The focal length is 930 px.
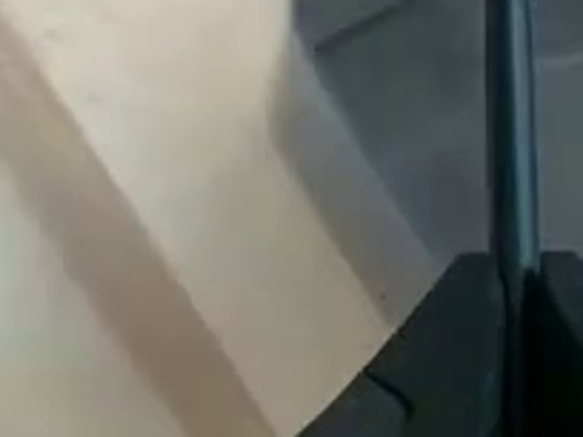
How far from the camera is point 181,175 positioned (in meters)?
0.23

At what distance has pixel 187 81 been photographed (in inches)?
9.26

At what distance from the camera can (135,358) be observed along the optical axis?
0.23 meters

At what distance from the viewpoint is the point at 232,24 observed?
23.9 cm

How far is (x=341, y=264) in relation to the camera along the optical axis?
9.34 inches

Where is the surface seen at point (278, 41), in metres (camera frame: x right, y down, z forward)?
(-0.003, -0.046, 0.240)

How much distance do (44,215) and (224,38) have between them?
0.06 meters

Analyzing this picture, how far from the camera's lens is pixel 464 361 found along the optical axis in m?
0.08

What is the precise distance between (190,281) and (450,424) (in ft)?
0.55

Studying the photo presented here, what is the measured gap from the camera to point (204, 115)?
0.771 ft

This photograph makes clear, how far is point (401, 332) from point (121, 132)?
159 millimetres

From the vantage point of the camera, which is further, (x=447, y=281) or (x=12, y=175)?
(x=12, y=175)

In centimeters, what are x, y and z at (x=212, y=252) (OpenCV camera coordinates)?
(-1.8, 0.8, 23.2)

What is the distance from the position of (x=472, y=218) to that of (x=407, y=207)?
0.060 ft

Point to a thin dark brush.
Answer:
(507, 69)

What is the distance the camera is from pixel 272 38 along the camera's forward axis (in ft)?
0.79
